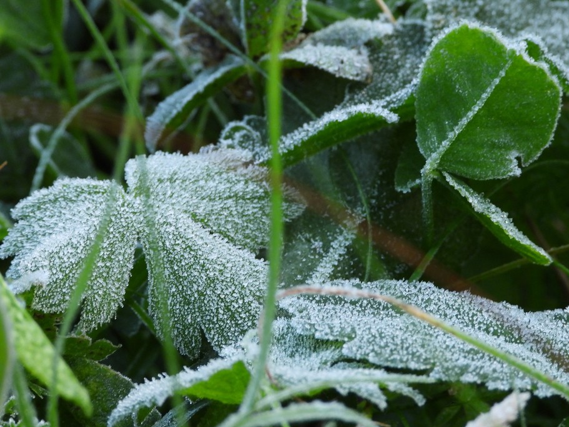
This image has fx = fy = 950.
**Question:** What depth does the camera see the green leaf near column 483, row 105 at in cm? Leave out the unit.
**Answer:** 12.2

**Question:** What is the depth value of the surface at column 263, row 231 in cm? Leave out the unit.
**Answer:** 12.8

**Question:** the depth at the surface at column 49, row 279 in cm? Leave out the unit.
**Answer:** 11.5

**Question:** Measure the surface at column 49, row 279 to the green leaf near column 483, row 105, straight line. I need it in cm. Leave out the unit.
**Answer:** 5.8

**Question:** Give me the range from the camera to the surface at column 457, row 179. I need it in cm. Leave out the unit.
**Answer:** 12.5

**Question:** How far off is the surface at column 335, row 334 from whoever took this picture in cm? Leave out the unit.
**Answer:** 11.0

